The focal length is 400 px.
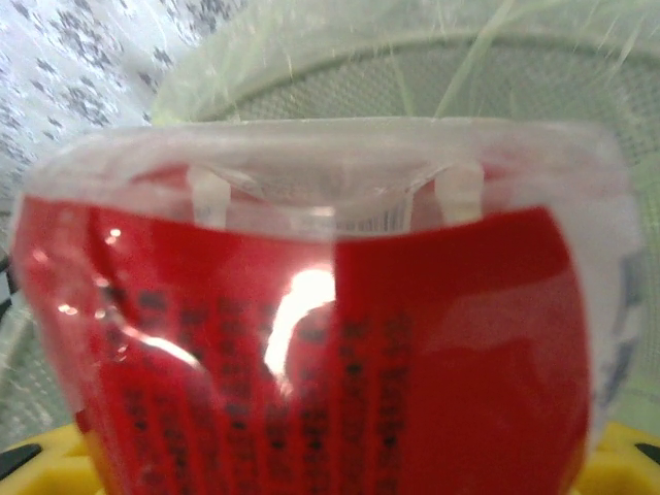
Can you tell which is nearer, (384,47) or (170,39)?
(384,47)

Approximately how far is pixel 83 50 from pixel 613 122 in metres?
0.355

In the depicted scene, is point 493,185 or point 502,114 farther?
point 493,185

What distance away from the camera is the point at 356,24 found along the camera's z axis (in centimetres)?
14.0

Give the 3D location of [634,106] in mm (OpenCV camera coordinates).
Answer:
(96, -45, 127)

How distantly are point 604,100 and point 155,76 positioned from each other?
1.028 feet

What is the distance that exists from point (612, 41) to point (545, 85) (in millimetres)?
21

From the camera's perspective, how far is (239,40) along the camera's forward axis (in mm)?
142

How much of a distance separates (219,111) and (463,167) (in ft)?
0.359

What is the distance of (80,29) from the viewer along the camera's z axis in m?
0.291

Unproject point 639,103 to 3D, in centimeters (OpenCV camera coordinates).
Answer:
(9.7, -4.5, 12.5)

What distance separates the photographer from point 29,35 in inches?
12.03

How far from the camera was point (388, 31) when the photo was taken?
140 millimetres

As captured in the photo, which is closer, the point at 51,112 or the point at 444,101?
the point at 444,101

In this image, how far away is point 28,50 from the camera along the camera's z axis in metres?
0.320

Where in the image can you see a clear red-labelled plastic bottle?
(330,340)

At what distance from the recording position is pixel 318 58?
143 mm

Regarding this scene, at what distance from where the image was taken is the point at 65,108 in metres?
0.382
